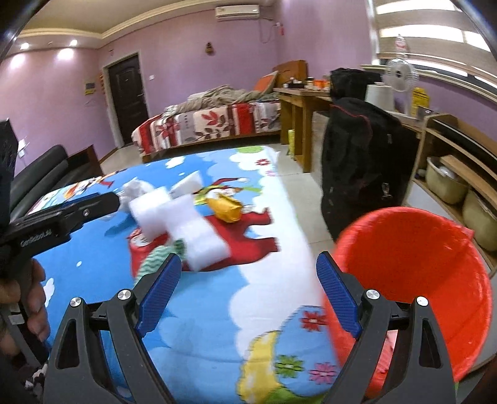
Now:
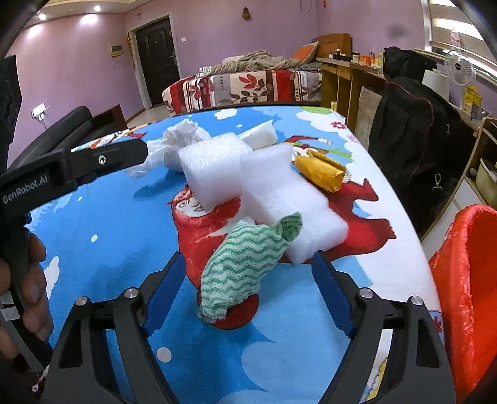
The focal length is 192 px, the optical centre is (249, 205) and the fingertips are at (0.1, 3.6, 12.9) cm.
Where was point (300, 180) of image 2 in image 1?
[198, 217]
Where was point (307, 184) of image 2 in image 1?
[202, 220]
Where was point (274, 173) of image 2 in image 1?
[181, 215]
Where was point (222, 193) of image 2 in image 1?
[156, 230]
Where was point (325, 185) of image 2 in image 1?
[223, 218]
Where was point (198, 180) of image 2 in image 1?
[140, 222]
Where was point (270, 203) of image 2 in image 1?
[177, 234]
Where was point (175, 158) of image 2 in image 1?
[128, 207]
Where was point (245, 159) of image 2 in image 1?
[161, 208]
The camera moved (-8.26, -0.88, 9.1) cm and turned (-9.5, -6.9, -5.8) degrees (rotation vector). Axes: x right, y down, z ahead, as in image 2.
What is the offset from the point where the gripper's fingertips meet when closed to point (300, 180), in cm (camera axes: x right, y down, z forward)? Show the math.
In image 1: (198, 217)
Lens distortion: small
Without the rotation = (198, 217) rotated by (9.5, 6.9, 5.8) degrees = (223, 181)
Parallax in x = 223 - 300 = -77 px
Pixels from centre = 223 - 249 = -26 px
Depth = (focal length · move right - pixels from centre · move ahead) / parallax = (192 · (-8.26) - (-26) · 9.1) / (-77) = (-1585.92 - (-236.6)) / (-77) = -1349.32 / (-77) = 17.5 cm
Right of the camera = (x - centre x) · depth / focal length = (300 - 249) · 17.5 / 192 = 4.6 cm
Down from the camera = (y - centre y) · depth / focal length = (180 - 205) · 17.5 / 192 = -2.3 cm
Offset = (right, down, depth) - fingertips = (4.6, -2.3, 17.5) - (0.1, 3.6, 12.9) = (4.5, -5.9, 4.6) cm
Would the fingertips close on that exact spot? no
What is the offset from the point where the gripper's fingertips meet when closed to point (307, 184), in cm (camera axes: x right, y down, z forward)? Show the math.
In image 1: (202, 220)
Lens distortion: small
Without the rotation = (202, 220) rotated by (9.5, 6.9, 5.8) degrees = (226, 185)
Parallax in x = 226 - 307 = -81 px
Pixels from centre = 226 - 249 = -23 px
Depth = (focal length · move right - pixels from centre · move ahead) / parallax = (192 · (-8.26) - (-23) · 9.1) / (-81) = (-1585.92 - (-209.3)) / (-81) = -1376.62 / (-81) = 17.0 cm
Right of the camera = (x - centre x) · depth / focal length = (307 - 249) · 17.0 / 192 = 5.1 cm
Down from the camera = (y - centre y) · depth / focal length = (184 - 205) · 17.0 / 192 = -1.9 cm
Offset = (right, down, depth) - fingertips = (5.1, -1.9, 17.0) - (0.1, 3.6, 12.9) = (5.0, -5.5, 4.1) cm
Would the fingertips close on that exact spot? no
